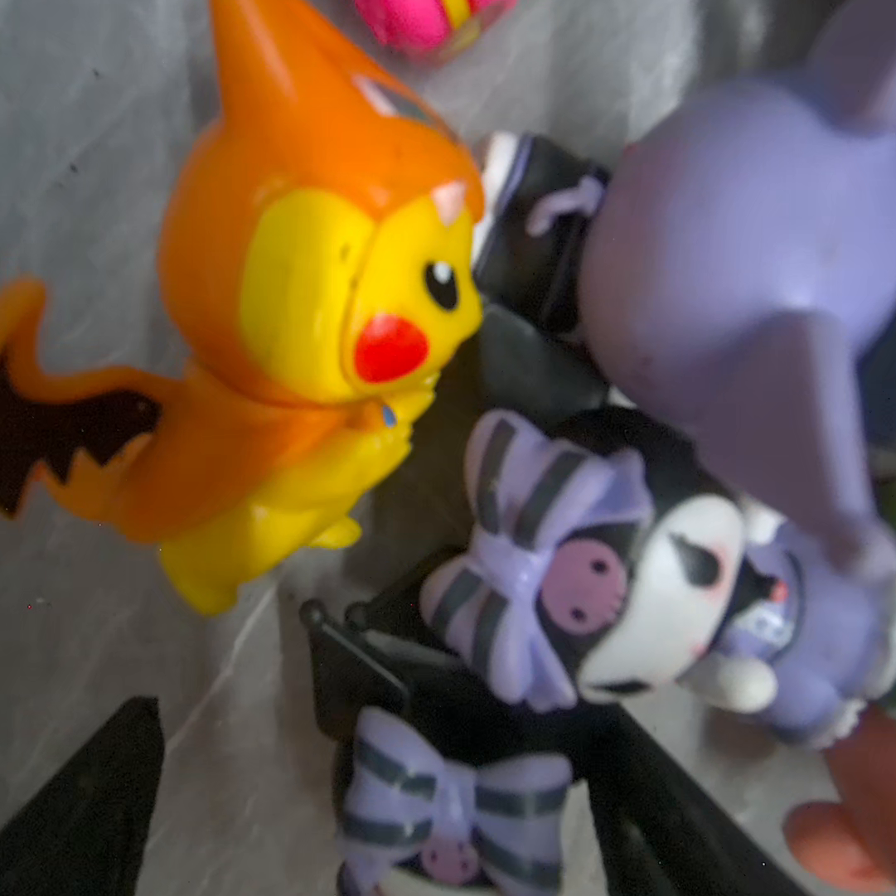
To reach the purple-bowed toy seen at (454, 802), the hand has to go right.
